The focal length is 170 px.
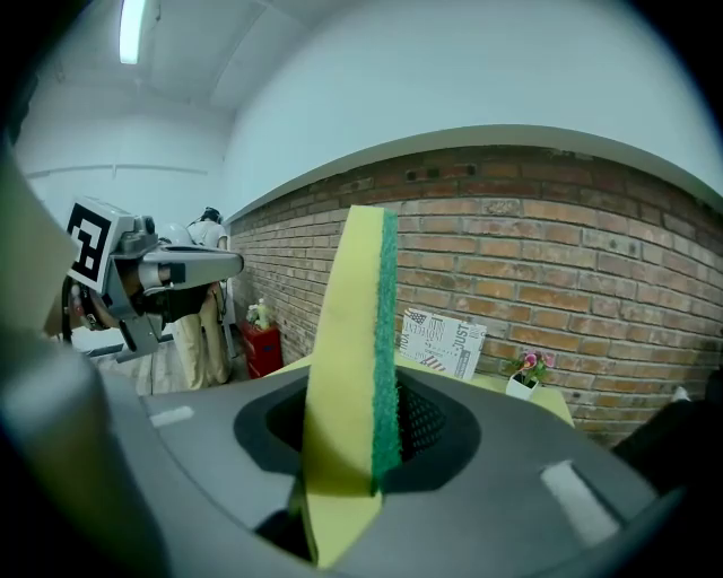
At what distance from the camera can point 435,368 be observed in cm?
49.0

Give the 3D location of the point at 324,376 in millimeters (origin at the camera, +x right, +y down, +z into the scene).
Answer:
(-18, 45, 76)

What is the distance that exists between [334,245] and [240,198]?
3.704 ft

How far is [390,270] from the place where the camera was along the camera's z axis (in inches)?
4.03

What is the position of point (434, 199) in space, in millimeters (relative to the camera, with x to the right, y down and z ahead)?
(230, -267, 487)

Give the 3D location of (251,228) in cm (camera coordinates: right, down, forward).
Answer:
(-100.6, -50.0, 136.7)

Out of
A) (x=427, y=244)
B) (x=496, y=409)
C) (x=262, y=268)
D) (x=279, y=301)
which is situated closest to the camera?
(x=496, y=409)

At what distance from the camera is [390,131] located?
1.297 feet

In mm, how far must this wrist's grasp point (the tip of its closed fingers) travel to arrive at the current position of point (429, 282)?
483

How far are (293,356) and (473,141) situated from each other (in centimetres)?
143.8

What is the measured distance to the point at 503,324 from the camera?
0.41 metres

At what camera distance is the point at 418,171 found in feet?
1.64

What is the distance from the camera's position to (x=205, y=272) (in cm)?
13.0

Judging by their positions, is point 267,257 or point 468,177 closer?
point 468,177

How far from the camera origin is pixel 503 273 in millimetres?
398

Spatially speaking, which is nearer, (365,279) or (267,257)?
(365,279)

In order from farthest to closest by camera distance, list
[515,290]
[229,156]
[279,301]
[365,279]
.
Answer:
[229,156], [279,301], [515,290], [365,279]

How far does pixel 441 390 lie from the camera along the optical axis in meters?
0.07

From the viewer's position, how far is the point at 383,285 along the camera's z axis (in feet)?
0.32

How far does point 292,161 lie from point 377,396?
37.10 inches

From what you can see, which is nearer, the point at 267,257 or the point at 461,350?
the point at 461,350

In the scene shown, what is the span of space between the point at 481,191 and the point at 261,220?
1.44 metres

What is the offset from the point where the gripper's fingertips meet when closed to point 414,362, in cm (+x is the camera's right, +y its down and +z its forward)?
(18.2, 21.4, 42.3)

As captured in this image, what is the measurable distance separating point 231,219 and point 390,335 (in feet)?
7.06

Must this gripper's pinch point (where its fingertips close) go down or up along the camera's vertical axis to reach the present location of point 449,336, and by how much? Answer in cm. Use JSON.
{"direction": "down", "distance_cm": 10.5}

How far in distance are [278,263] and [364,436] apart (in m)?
1.19

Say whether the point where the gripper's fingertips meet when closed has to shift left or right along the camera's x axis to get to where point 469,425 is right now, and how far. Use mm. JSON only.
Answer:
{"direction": "right", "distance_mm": 46}
